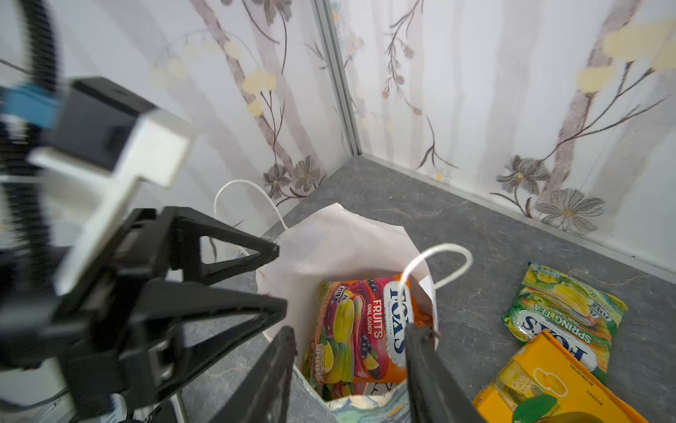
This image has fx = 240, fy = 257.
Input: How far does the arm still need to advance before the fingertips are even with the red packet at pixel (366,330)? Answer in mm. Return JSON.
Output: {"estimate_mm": 141}
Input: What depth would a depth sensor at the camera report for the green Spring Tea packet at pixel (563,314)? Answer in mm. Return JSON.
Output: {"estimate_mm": 366}
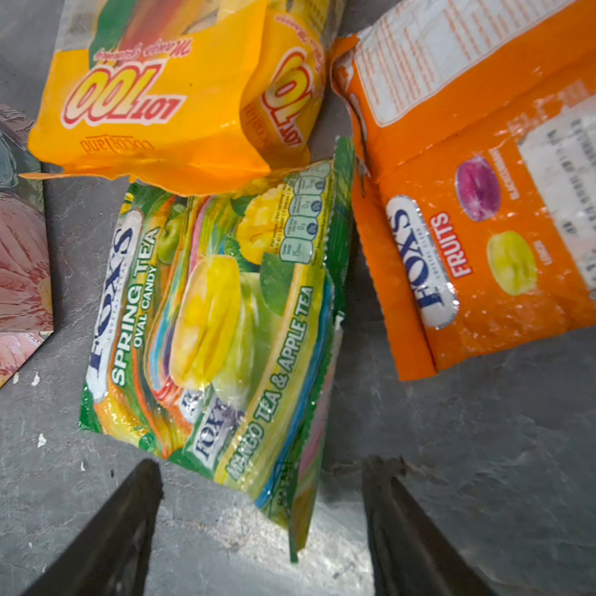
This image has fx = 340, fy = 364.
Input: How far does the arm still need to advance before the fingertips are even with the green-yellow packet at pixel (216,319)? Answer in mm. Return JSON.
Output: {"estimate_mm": 51}
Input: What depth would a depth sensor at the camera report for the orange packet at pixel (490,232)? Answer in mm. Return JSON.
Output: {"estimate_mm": 102}
